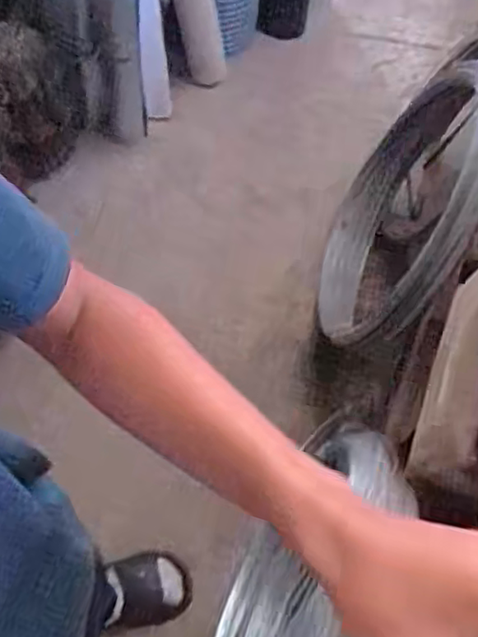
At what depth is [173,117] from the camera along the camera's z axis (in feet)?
6.691

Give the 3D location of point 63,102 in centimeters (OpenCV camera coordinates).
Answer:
(-53.1, -65.2, 187.3)

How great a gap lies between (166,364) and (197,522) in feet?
3.419

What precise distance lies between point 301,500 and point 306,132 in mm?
1741

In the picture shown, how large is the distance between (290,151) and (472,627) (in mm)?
1796

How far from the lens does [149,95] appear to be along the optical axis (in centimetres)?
195.9

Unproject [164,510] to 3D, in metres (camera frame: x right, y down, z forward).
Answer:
(-0.155, 0.390, 1.392)

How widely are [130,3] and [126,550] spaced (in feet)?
4.295

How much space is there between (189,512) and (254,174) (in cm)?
108.0

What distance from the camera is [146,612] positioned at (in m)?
1.335

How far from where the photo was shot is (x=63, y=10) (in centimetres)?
169.3

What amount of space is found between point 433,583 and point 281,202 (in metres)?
1.779

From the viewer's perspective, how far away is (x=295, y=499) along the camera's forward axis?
35.5cm

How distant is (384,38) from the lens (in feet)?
7.728

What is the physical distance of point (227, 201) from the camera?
207.6 cm

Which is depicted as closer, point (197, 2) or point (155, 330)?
point (155, 330)

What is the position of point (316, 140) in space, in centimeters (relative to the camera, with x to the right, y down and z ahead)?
(23.5, -54.3, 194.4)

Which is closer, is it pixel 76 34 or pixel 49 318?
pixel 49 318

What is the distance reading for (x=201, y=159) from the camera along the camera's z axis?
6.794 ft

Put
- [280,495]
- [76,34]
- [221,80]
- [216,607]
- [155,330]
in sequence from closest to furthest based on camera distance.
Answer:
[280,495] < [155,330] < [216,607] < [76,34] < [221,80]

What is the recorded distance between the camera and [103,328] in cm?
42.5

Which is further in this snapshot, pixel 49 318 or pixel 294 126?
pixel 294 126

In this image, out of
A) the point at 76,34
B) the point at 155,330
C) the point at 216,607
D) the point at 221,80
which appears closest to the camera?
the point at 155,330
